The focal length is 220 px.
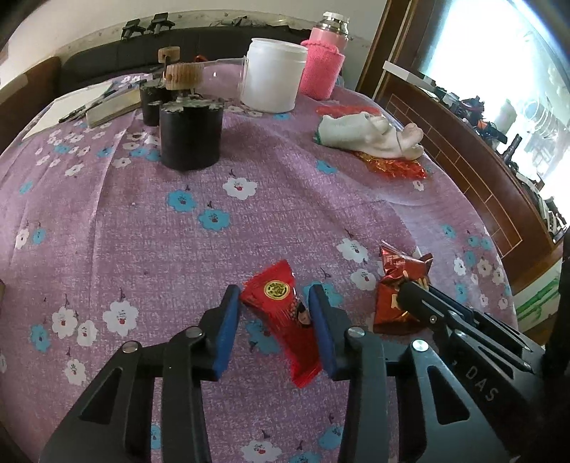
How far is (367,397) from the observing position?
4.4 centimetres

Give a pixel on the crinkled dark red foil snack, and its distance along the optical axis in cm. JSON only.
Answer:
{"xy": [399, 281], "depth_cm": 13.2}

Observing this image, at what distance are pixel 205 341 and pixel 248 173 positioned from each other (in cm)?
14.5

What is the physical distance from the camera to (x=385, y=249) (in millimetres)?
149

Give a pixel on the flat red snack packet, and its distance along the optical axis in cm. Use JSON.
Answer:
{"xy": [281, 310], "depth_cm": 10.9}

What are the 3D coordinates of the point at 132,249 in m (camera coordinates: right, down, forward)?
(-0.096, 0.011, 0.127)

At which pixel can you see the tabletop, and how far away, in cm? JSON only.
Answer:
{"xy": [285, 199], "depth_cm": 17.6}

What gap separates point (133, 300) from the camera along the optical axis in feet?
0.359

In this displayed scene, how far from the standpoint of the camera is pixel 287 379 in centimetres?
10.2

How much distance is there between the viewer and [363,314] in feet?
0.436

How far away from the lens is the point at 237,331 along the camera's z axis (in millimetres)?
114

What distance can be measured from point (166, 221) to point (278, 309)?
99mm

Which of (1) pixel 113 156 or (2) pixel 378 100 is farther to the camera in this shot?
(2) pixel 378 100

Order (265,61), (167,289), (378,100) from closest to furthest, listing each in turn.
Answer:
(167,289) < (265,61) < (378,100)

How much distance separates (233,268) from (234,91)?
0.872 ft

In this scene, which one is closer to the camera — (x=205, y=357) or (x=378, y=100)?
(x=205, y=357)

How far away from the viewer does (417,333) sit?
5.03 inches

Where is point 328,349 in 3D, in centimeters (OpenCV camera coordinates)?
(2.0, 4.3, 7.2)

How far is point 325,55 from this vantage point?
27.2cm

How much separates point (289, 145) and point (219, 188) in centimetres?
8.0
